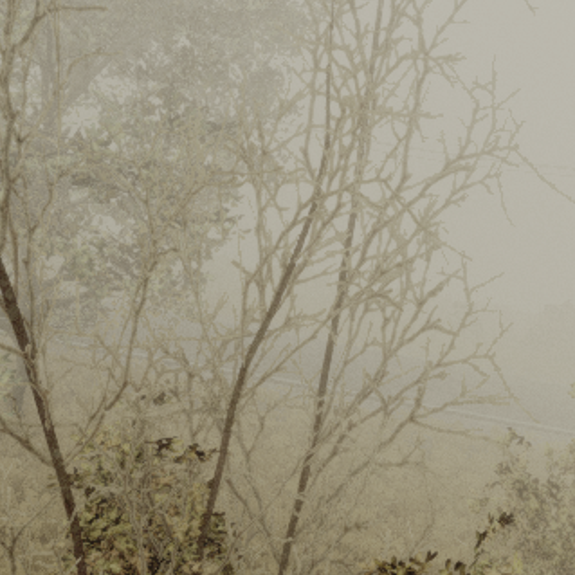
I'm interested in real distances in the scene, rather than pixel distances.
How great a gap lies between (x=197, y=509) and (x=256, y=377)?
51.8 ft

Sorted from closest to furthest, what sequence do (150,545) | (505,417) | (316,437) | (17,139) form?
1. (17,139)
2. (150,545)
3. (316,437)
4. (505,417)

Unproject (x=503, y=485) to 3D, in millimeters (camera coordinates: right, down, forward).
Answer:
(3920, 3573, 9802)

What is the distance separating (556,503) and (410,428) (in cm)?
871

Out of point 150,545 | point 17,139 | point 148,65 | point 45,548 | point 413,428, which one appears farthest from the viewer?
point 413,428

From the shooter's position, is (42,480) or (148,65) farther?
(148,65)

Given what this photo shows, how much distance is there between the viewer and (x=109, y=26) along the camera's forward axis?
14689 millimetres

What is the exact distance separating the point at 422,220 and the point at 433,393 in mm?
18372

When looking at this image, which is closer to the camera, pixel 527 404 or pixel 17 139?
pixel 17 139

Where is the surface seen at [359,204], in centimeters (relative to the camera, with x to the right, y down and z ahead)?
(86, -93, 648)

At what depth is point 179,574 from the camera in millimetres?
6271

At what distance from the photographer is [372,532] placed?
11.8 metres

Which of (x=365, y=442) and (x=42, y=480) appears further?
(x=365, y=442)

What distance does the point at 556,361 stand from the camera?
32.1 meters

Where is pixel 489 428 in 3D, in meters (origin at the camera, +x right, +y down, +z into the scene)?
(7.47, 5.17, 20.08)

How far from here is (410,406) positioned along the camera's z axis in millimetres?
20988

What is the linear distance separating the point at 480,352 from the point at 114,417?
2043cm

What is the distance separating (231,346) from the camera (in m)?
24.4

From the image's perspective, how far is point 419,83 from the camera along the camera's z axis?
20.2 ft

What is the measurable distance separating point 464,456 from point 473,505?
303 inches

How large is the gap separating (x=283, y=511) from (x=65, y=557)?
6203mm
